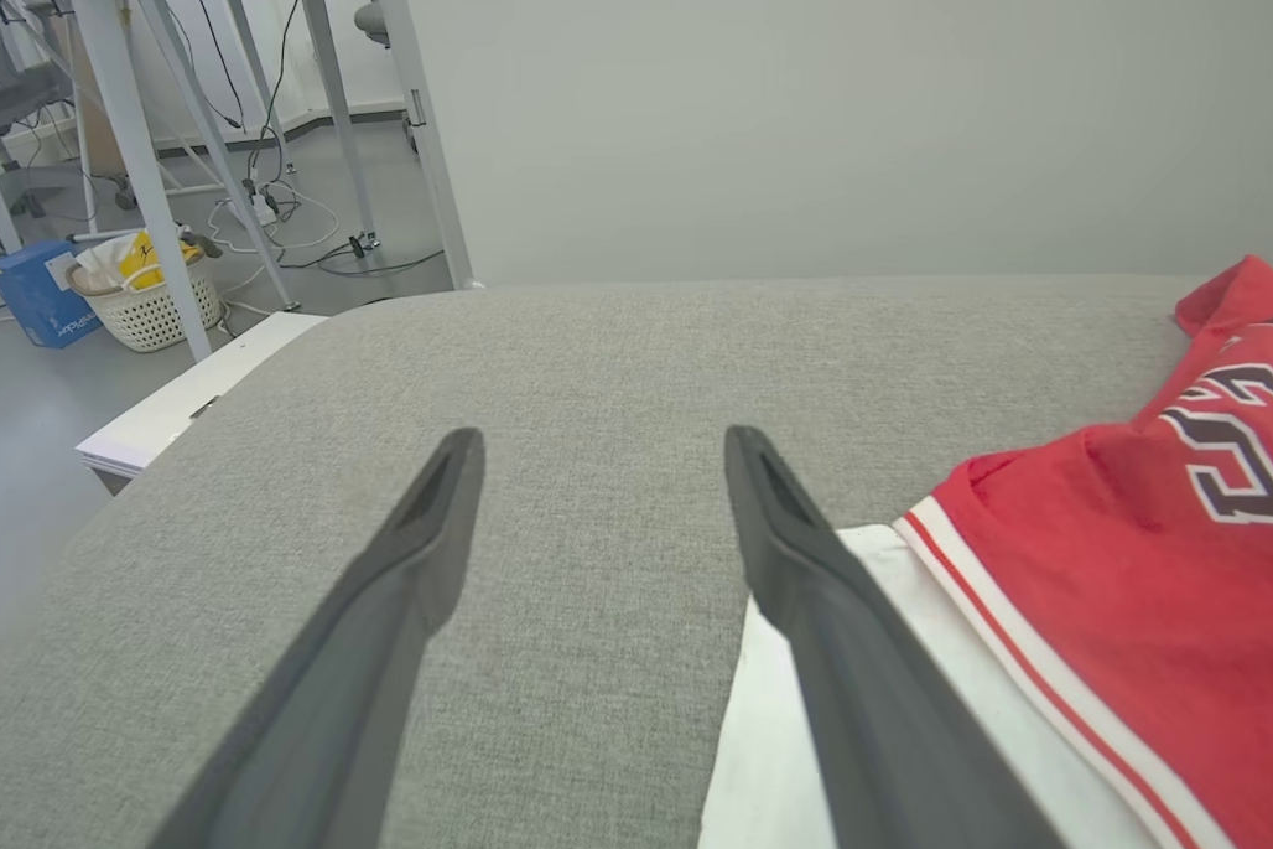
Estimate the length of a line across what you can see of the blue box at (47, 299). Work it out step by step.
Physical span ≈ 21.5 cm
Edge pixels: (24, 248), (67, 344)
Apparent span = √((67 - 24)² + (344 - 248)²) = 105 px
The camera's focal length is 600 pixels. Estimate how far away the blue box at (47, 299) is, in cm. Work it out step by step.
Depth = focal length × physical span / apparent span = 600 × 21.5 / 105 = 122.9 cm
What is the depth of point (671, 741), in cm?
17.0
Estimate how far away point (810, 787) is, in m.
0.156
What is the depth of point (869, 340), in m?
0.314
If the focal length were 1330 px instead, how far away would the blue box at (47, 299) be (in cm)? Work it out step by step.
Depth = focal length × physical span / apparent span = 1330 × 21.5 / 105 = 272.3 cm
